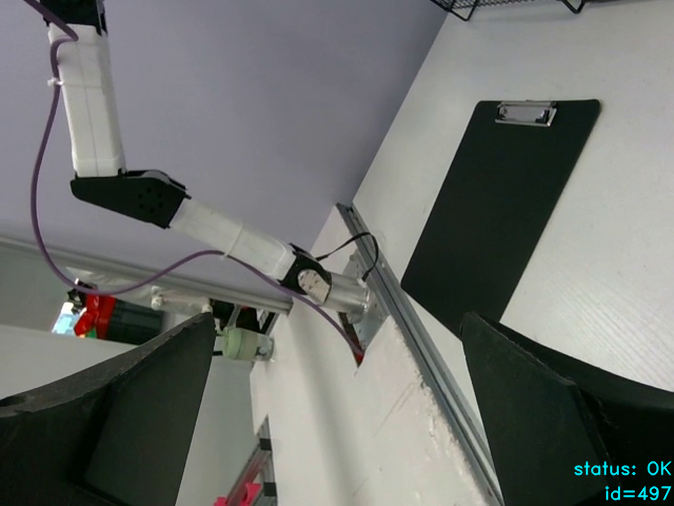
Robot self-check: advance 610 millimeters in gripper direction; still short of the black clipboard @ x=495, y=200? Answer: No
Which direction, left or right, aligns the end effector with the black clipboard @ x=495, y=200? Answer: right
